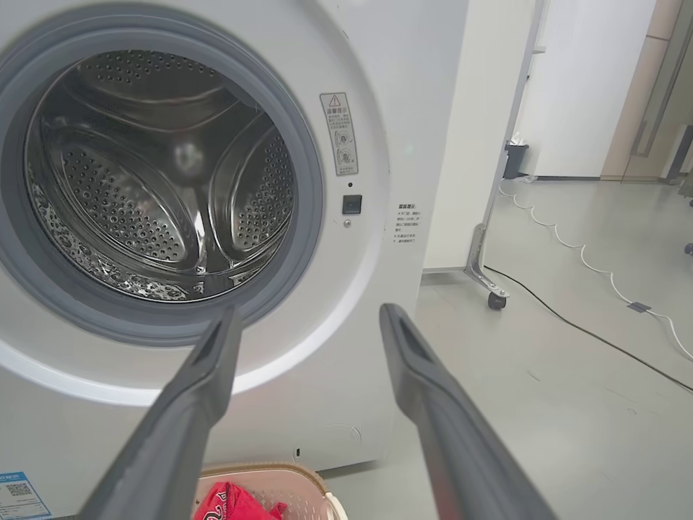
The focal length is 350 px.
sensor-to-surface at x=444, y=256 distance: 1158 mm.
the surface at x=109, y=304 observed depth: 348 mm.
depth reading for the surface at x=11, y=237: 286 mm.
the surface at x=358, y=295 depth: 423 mm.
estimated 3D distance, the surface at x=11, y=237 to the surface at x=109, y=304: 108 mm.
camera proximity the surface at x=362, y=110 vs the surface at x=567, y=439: The surface at x=362, y=110.
